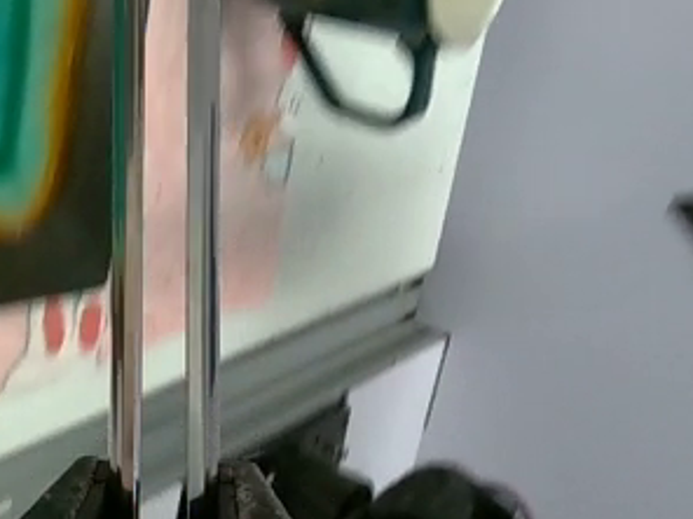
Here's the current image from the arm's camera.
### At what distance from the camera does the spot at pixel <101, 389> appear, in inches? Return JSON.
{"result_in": 16.3}

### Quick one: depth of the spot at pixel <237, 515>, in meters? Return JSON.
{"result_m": 0.109}

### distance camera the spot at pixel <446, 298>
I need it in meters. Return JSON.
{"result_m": 0.838}

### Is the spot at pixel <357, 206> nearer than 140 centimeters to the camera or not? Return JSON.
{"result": true}

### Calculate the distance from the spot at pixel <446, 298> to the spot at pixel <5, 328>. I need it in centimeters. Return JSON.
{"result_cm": 54.1}

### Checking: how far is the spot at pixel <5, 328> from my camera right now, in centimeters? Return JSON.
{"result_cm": 34.2}

